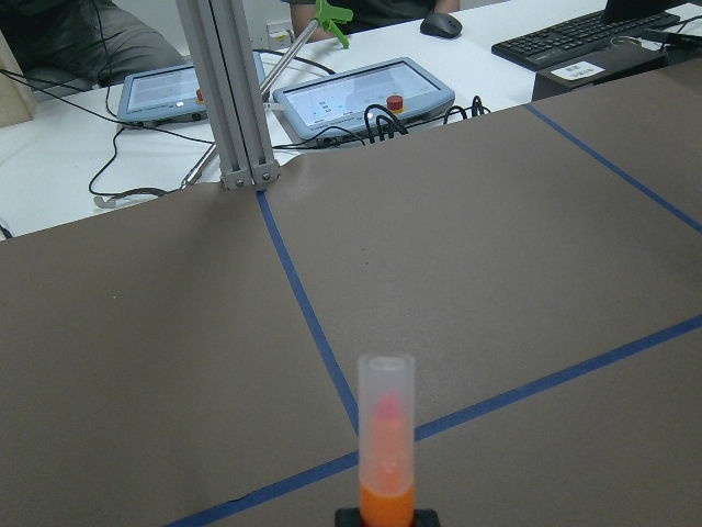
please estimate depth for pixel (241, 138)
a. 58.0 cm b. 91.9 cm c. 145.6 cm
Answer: a
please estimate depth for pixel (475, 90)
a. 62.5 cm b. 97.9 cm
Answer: b
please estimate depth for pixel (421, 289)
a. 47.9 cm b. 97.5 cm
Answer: a
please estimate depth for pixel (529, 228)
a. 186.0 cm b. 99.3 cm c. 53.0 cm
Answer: c
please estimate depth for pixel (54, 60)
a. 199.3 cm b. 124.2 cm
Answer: b
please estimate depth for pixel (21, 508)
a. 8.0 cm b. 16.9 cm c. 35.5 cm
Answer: c
